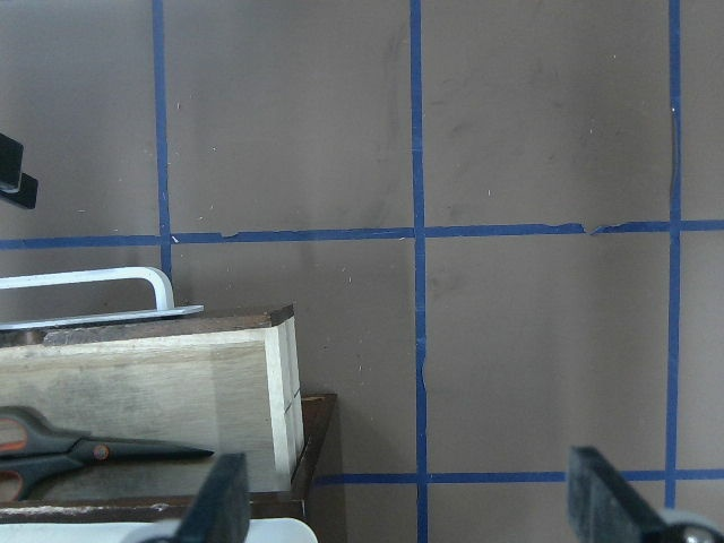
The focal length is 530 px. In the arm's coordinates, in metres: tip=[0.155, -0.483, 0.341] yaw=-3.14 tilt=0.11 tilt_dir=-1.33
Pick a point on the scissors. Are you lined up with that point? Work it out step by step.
Scissors: at (39, 451)
Where the gripper would land: (390, 335)
Offset right in the image: about -0.264 m
Offset up in the image: about -0.069 m
Image right, in the arm's axes = (cos(yaw), sin(yaw)) = (cos(-3.14), sin(-3.14)) = (-1.000, -0.002)
Image up, in the arm's axes = (-sin(yaw), cos(yaw)) = (0.002, -1.000)
Move = offset right * image right + offset up * image up = -0.264 * (-1.000, -0.002) + (-0.069) * (0.002, -1.000) = (0.264, 0.070) m
Goal = tip + move = (0.155, -0.483) + (0.264, 0.070) = (0.419, -0.413) m
Distance to move = sqrt(0.264^2 + 0.070^2) = 0.273 m
Lined up (within 0.02 m)? 0.273 >= 0.02, so no
